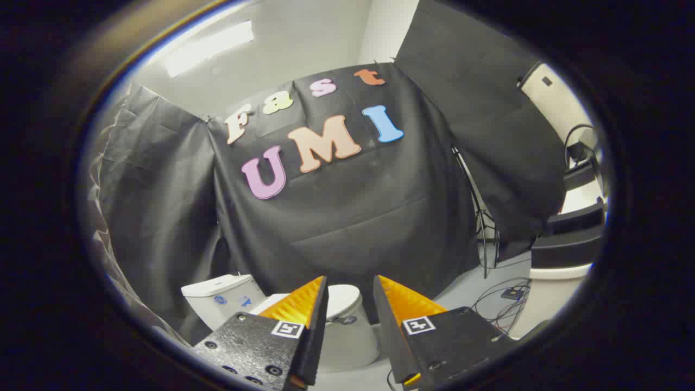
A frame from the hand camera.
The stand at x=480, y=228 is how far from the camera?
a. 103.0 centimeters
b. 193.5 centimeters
a
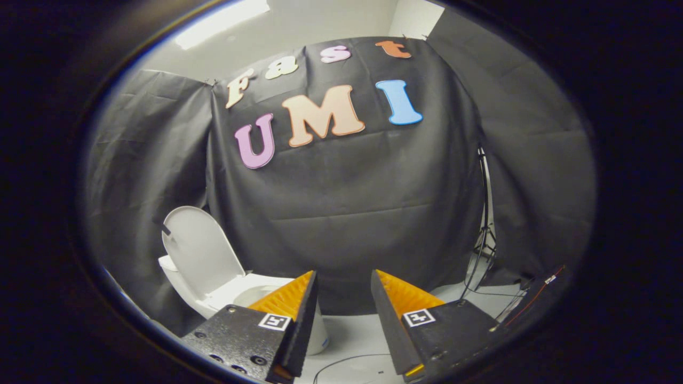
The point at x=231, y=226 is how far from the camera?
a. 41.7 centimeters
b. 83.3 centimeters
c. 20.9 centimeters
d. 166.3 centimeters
b
